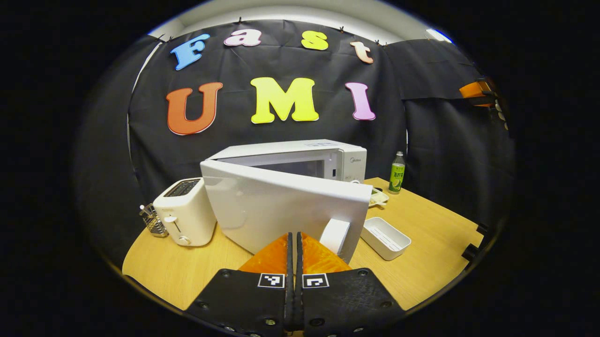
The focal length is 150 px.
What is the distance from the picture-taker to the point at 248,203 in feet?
0.64

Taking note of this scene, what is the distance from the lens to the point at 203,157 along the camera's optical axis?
0.58m

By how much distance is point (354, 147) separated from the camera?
358 mm

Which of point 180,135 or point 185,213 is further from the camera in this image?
point 180,135

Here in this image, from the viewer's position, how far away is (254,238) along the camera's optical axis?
0.746 ft

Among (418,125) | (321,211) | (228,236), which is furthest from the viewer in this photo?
(418,125)

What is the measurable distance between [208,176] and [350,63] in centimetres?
106.2

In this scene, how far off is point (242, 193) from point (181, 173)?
23.37 inches

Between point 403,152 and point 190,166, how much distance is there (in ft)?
4.13

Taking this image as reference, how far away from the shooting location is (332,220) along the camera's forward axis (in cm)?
13.6

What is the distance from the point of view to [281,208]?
0.538ft

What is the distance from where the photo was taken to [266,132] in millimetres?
675

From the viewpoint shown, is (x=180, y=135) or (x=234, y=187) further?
(x=180, y=135)

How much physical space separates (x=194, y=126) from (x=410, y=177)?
1320 millimetres

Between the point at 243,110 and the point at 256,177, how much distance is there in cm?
58.8

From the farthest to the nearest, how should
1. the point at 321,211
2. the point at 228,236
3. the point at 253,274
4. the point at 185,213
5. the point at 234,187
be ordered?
the point at 228,236
the point at 185,213
the point at 234,187
the point at 321,211
the point at 253,274

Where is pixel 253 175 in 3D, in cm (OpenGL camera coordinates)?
(-5.5, -0.7, -17.4)

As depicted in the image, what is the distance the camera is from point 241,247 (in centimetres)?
30.3

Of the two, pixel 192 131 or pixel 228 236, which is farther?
pixel 192 131

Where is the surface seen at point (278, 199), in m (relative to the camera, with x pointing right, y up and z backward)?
(-0.023, -0.036, -0.162)

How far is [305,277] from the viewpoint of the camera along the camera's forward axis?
0.06 meters

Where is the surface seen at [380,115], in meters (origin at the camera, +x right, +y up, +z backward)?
(0.511, 0.396, -0.783)

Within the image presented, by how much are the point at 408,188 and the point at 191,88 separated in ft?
4.85
